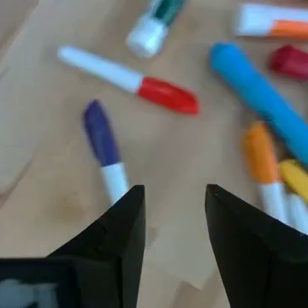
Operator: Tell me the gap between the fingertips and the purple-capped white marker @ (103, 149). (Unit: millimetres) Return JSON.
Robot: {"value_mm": 66}
